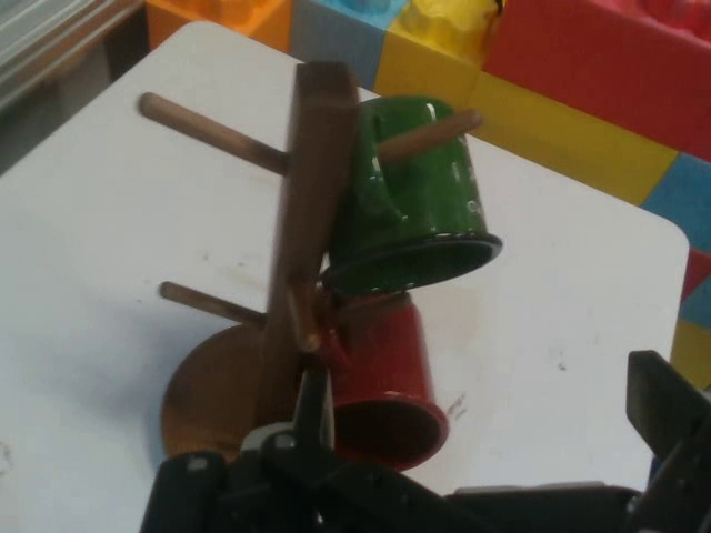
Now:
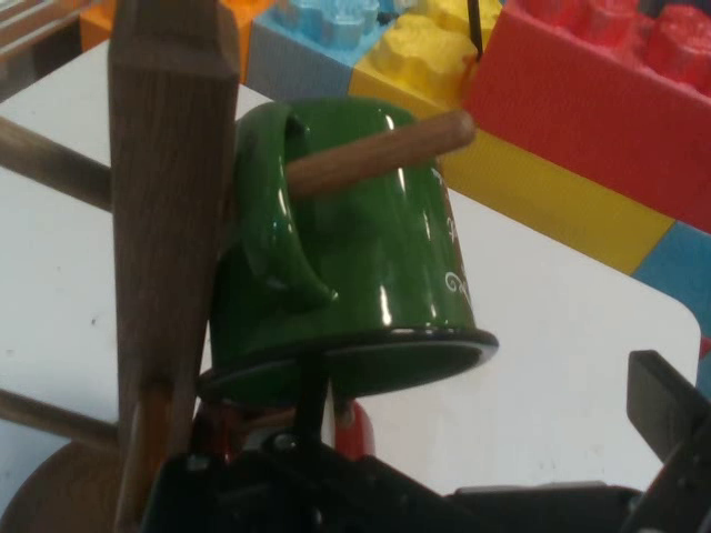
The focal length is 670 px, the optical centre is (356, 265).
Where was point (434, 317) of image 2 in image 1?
[462, 226]
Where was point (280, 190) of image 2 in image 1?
[374, 158]
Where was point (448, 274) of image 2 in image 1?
[469, 202]
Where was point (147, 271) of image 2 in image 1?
[302, 208]
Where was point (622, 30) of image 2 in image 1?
out of view
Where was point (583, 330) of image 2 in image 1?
[589, 249]
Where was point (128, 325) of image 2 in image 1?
[287, 241]
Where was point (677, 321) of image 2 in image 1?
[669, 239]
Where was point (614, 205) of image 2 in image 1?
[625, 142]
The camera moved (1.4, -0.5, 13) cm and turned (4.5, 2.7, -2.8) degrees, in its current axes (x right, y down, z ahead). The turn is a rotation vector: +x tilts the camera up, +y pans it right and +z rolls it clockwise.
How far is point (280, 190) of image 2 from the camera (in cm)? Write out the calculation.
Match in image 1: (374, 158)
Lens distortion: small
With the camera's turn undone = (374, 158) rotated by (-4.5, -2.7, 2.8) degrees = (346, 212)
Disparity in x = 346 - 280 = 66 px
Pixels from centre = 346 - 356 = -10 px
Depth = (focal length * move right - pixels from centre * move ahead) / disparity = (670 * 1.4 - (-10) * 13) / 66 = (938 - (-130)) / 66 = 1068 / 66 = 16.2 cm
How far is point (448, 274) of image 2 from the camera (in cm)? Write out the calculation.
Match in image 1: (469, 202)
Lens distortion: small
With the camera's turn undone = (469, 202) rotated by (-4.5, -2.7, 2.8) degrees = (438, 260)
Disparity in y = 260 - 274 = -14 px
Pixels from centre = 260 - 265 = -5 px
Depth = (focal length * move down - pixels from centre * move ahead) / disparity = (670 * (-0.5) - (-5) * 13) / (-14) = (-335 - (-65)) / (-14) = -270 / (-14) = 19.3 cm
